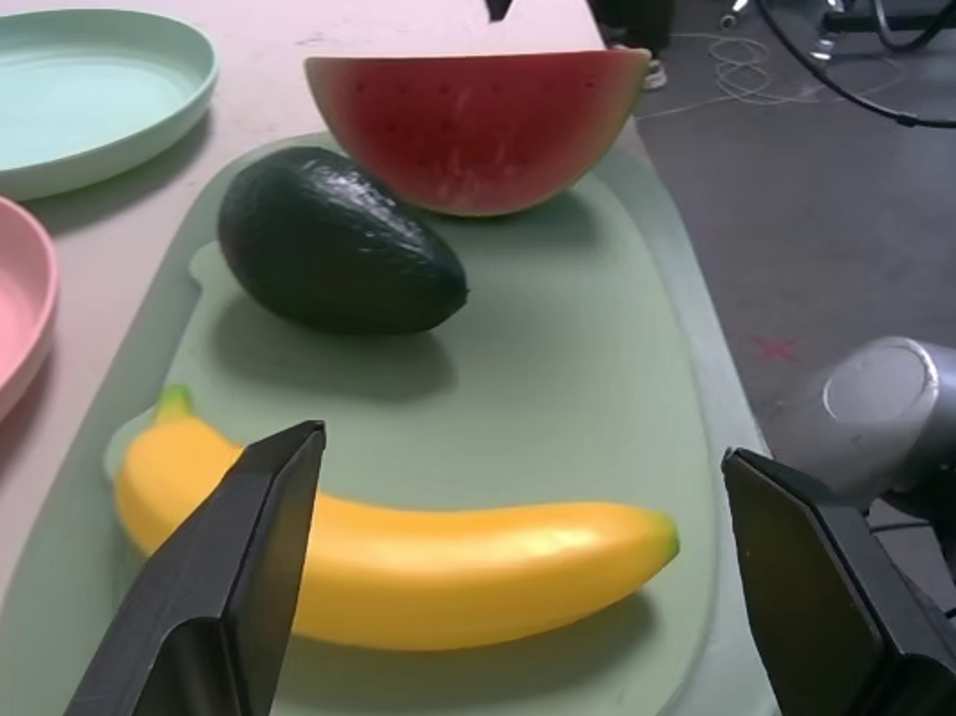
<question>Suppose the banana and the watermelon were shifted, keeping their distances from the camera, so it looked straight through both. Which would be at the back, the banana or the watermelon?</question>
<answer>the watermelon</answer>
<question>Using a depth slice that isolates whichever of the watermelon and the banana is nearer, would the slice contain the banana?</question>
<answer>yes</answer>
